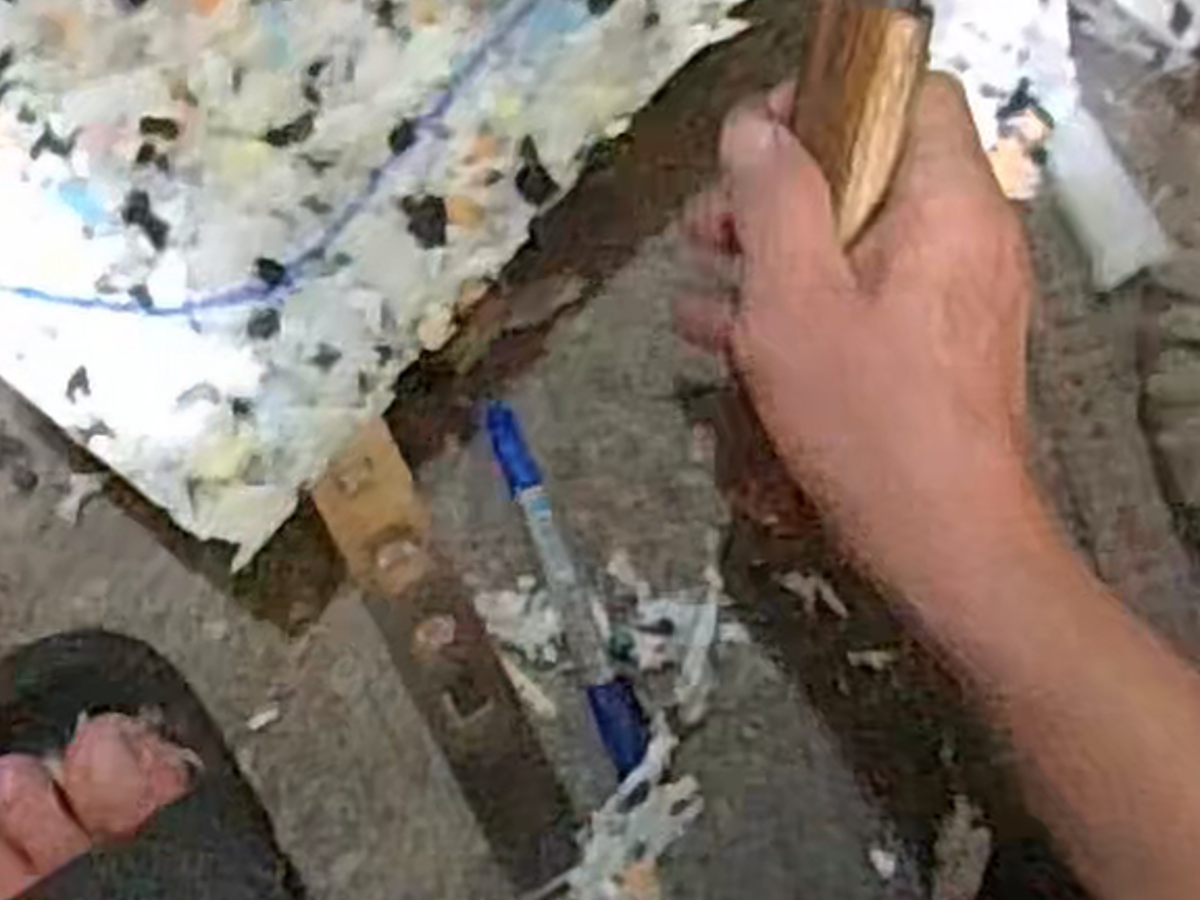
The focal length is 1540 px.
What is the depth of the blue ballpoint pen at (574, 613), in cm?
48.0
